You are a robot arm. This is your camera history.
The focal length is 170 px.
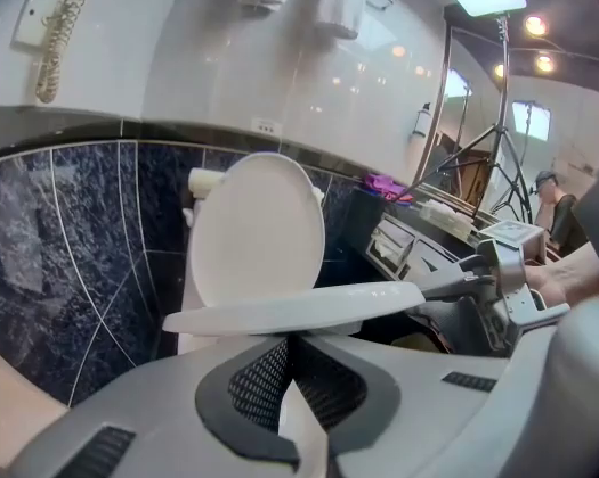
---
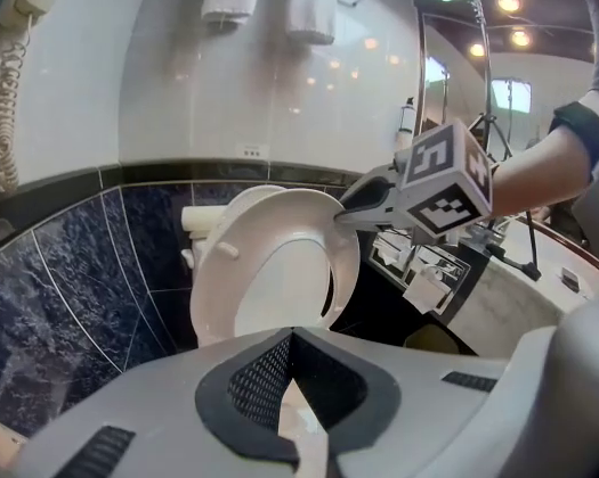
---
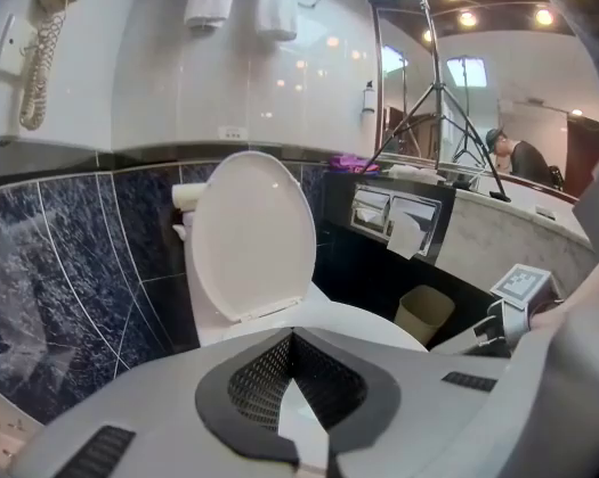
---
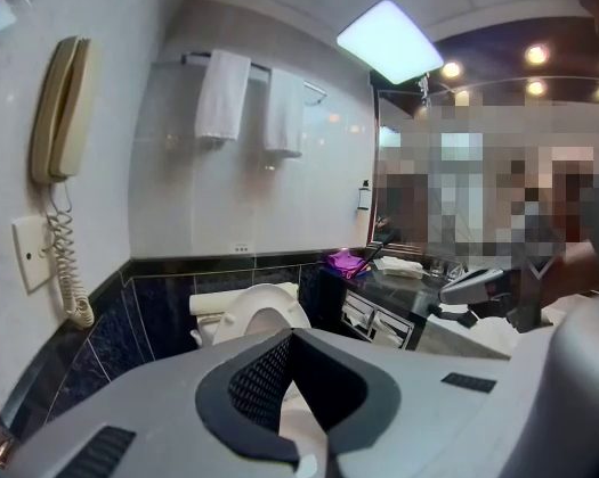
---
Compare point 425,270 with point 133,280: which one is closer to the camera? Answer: point 133,280
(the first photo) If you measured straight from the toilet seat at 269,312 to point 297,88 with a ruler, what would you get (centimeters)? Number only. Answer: 64.3
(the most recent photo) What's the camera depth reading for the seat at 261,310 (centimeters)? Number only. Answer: 49.6
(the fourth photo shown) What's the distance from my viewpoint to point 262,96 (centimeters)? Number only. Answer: 56.4
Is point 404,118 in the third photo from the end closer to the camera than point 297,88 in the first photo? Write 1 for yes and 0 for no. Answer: 0
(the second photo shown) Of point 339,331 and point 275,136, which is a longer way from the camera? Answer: point 339,331
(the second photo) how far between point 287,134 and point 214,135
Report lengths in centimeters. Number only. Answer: 22.3
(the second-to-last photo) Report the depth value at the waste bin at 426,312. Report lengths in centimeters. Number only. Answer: 73.6
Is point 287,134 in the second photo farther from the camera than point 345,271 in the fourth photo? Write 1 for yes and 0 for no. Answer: 0
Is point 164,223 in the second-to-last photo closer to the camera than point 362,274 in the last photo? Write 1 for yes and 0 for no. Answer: 1
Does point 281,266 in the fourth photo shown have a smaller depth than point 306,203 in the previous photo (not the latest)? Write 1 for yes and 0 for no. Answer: 0
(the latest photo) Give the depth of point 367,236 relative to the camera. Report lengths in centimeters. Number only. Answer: 103.0
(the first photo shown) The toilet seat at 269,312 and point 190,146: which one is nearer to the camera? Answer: toilet seat at 269,312
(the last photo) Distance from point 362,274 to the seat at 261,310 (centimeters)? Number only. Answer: 54.1
